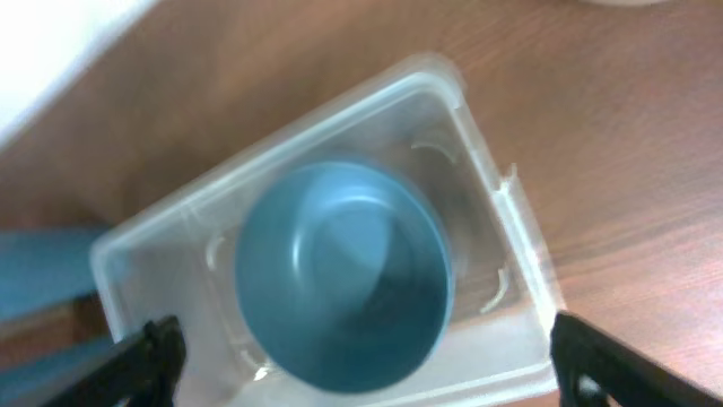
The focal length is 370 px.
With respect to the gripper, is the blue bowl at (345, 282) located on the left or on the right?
left
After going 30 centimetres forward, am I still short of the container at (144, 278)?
no
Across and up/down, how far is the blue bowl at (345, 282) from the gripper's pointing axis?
left by 1.3 centimetres, down by 12.6 centimetres
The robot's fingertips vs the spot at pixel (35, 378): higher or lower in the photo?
higher
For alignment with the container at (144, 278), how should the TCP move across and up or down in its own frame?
left by 19.6 centimetres, down by 13.0 centimetres
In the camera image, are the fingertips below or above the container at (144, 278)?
below
